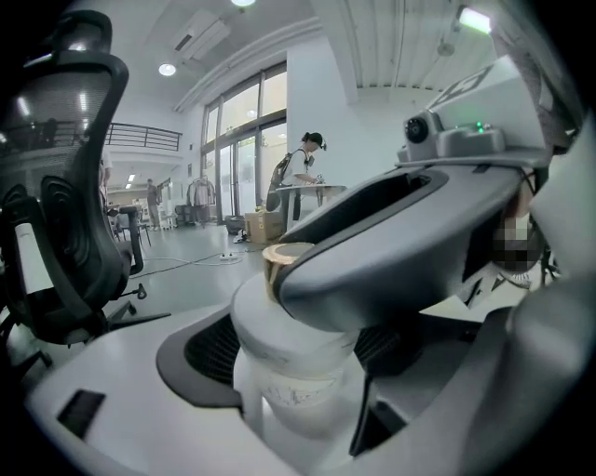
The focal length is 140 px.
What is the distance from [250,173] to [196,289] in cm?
315.7

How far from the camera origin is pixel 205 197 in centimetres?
348.4

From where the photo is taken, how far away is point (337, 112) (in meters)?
1.869

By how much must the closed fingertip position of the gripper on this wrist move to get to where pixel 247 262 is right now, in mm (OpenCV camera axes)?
(-543, 232, 1315)

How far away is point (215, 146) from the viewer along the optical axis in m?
3.462

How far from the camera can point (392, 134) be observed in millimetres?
1647

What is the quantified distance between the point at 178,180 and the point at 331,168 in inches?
212.99

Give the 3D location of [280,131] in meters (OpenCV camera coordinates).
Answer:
(-0.382, -2.352, 2.720)

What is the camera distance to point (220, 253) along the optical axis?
1680mm

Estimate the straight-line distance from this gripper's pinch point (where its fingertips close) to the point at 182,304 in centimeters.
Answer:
105.1

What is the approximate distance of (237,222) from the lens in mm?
2643

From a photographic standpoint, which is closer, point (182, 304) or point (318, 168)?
point (182, 304)

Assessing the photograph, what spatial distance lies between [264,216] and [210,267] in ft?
3.593

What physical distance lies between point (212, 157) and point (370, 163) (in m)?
4.322

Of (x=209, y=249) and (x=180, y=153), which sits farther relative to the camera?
(x=180, y=153)

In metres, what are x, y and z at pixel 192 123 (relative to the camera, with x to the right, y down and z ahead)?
(-3.741, -4.013, 3.455)

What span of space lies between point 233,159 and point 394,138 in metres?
3.697

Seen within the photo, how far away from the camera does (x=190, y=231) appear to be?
3164 millimetres

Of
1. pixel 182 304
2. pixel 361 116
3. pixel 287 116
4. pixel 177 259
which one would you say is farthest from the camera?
pixel 287 116

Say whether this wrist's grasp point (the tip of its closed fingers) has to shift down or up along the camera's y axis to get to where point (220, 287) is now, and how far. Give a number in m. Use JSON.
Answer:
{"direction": "down", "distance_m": 0.343}

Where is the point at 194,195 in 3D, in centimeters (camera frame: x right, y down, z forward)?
(-295.9, -115.1, 340.4)

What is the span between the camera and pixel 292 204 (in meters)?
1.215

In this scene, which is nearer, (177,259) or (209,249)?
(177,259)

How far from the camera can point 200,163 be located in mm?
3846

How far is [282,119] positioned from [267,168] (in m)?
1.178

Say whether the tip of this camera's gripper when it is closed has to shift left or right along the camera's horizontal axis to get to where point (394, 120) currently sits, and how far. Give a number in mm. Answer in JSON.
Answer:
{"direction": "right", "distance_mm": 1510}

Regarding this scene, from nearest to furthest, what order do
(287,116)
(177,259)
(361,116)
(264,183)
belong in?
(177,259) < (361,116) < (287,116) < (264,183)
